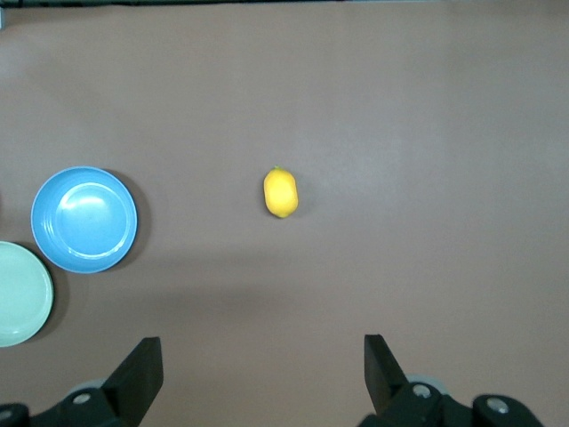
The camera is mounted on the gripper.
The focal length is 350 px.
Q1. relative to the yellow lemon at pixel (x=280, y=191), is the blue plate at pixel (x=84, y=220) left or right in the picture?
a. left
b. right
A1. a

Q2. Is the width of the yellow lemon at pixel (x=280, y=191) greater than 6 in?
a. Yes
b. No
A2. b

